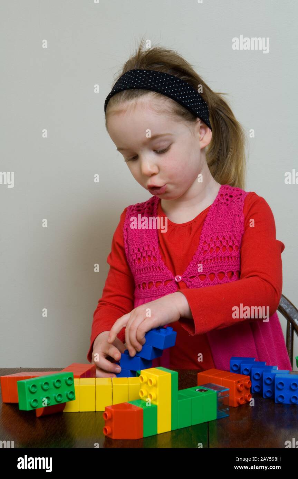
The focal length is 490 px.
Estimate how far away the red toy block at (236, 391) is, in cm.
69.8
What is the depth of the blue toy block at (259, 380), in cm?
74.9
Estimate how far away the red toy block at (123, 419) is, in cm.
58.3
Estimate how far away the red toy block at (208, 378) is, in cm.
74.2
